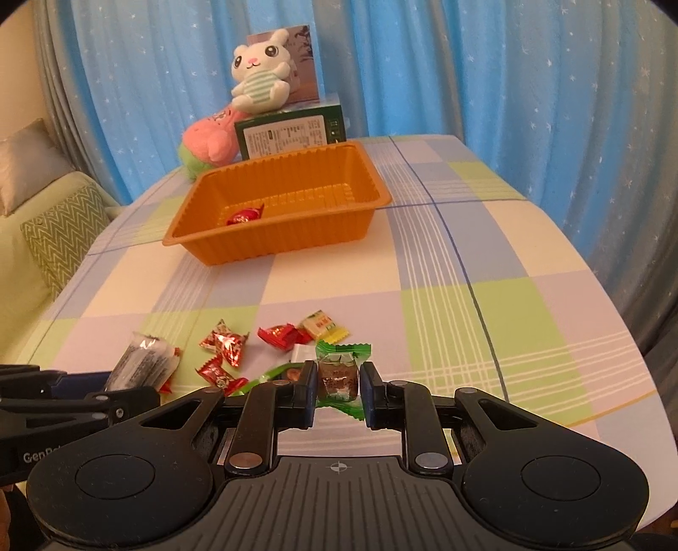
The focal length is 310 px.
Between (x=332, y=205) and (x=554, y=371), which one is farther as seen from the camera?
(x=332, y=205)

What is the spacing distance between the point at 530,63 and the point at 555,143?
23.4 centimetres

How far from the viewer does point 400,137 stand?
710mm

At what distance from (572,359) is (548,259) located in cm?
14.7

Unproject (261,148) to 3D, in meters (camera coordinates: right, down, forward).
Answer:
(-0.146, -0.273, 0.544)

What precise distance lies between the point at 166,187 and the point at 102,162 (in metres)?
0.902

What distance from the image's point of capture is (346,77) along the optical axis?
0.664 metres

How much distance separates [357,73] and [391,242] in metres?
0.566

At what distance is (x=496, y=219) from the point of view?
391 mm

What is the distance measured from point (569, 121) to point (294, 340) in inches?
35.15

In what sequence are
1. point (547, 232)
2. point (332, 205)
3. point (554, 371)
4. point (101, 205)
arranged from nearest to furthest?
point (554, 371) < point (547, 232) < point (332, 205) < point (101, 205)

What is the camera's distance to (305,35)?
0.501 meters

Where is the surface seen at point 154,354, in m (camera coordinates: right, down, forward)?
(-0.120, 0.040, 0.178)

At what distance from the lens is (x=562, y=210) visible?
2.630ft

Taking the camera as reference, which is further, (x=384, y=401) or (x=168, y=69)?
(x=168, y=69)

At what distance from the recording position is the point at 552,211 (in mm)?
807

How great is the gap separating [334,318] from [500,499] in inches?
10.21

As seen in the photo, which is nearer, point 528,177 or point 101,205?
point 528,177

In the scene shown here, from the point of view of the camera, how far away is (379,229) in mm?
402

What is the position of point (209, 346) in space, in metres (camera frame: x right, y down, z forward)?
(-0.122, 0.050, 0.280)

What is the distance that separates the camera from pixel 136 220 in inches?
21.55

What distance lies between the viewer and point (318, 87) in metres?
0.592

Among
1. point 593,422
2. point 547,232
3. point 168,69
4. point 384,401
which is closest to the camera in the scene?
point 384,401
